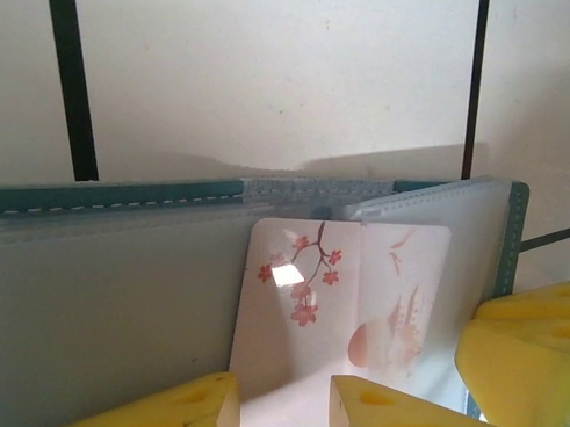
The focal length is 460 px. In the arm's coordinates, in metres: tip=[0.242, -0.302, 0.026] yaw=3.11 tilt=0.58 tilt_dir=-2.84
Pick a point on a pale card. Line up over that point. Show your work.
Pale card: pixel (350, 296)
Spot straight below the gripper: (274, 385)
Error right in the image ≈ 0.017 m
Error up in the image ≈ 0.018 m
Image right, in the arm's axes = (cos(yaw), sin(yaw)) = (cos(3.11), sin(3.11)) = (-1.000, 0.032)
Image up, in the arm's axes = (-sin(yaw), cos(yaw)) = (-0.032, -1.000)
Move = error right × image right + error up × image up = 0.017 × (-1.000, 0.032) + 0.018 × (-0.032, -1.000) = (-0.018, -0.017) m
Target = tip + move = (0.242, -0.302) + (-0.018, -0.017) = (0.224, -0.319) m
Distance to move = √((-0.018)² + (-0.017)²) = 0.025 m
Lined up before moving (within 0.02 m)? 0.025 ≥ 0.02, so no
